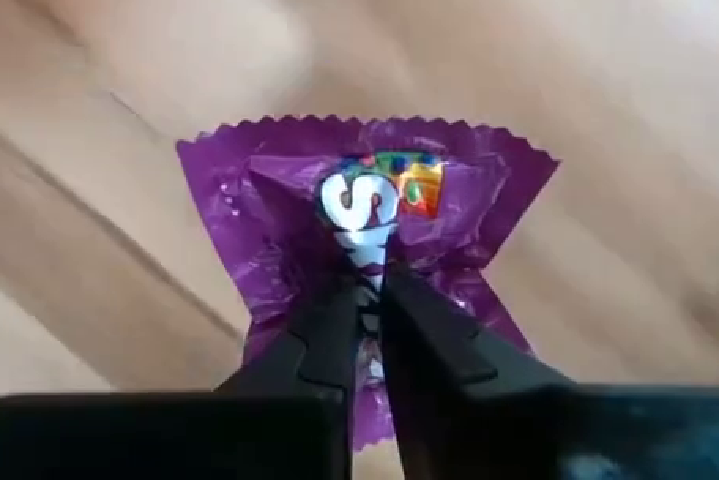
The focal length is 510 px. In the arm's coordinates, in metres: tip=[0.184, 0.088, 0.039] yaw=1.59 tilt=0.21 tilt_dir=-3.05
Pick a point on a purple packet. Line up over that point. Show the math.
Purple packet: pixel (358, 228)
Where the gripper would land: (358, 226)
Offset right in the picture ≈ -0.003 m
Offset up in the picture ≈ 0.014 m
Picture right, in the arm's axes = (cos(yaw), sin(yaw)) = (cos(1.59), sin(1.59)) = (-0.019, 1.000)
Picture up, in the arm's axes = (-sin(yaw), cos(yaw)) = (-1.000, -0.019)
Move = offset right × picture right + offset up × picture up = -0.003 × (-0.019, 1.000) + 0.014 × (-1.000, -0.019) = (-0.014, -0.003) m
Target = tip + move = (0.184, 0.088) + (-0.014, -0.003) = (0.170, 0.085) m
Length of the move = √((-0.014)² + (-0.003)²) = 0.014 m
Lined up to begin with (within 0.02 m)? 0.014 < 0.02, so yes
